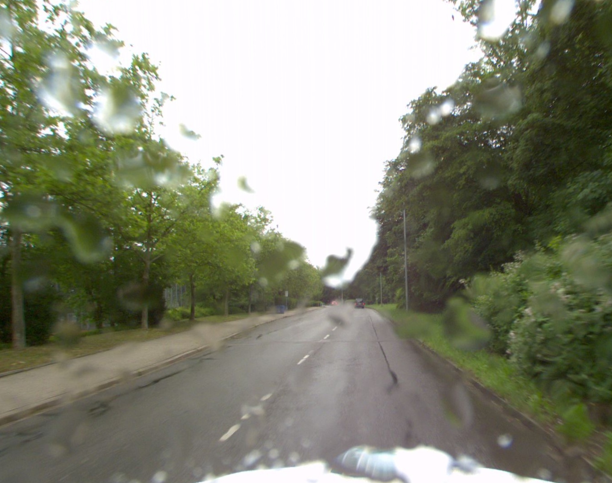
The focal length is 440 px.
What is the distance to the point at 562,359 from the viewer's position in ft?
15.5

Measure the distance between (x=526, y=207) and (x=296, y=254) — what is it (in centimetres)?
5344

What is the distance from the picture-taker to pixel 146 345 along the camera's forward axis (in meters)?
16.2

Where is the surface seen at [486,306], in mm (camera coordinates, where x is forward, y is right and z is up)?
(8704, 3779, -1312)

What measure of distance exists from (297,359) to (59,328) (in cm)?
1149

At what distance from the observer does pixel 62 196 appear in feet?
36.7

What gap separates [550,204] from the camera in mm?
16649

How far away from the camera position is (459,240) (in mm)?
17104

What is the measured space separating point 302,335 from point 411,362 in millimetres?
9361

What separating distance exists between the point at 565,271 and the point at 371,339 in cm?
1139

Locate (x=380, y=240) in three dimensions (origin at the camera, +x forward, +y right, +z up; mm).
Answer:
(37970, 6595, 42)

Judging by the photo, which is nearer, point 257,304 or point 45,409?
point 45,409

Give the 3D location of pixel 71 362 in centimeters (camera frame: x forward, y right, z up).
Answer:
(1183, -594, -312)

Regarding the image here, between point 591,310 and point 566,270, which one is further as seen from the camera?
point 566,270

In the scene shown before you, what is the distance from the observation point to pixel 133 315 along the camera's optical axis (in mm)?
27341

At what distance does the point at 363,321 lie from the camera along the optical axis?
30485 millimetres

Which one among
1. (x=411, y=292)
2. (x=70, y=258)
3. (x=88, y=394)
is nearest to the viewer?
(x=88, y=394)

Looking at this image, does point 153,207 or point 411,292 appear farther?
point 411,292

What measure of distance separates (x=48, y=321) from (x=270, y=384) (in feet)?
40.3

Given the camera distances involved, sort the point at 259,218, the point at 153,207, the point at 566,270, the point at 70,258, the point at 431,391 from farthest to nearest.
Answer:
the point at 259,218, the point at 153,207, the point at 70,258, the point at 431,391, the point at 566,270

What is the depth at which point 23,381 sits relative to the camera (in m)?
9.20

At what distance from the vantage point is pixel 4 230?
1512 cm

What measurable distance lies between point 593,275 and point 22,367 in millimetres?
12300
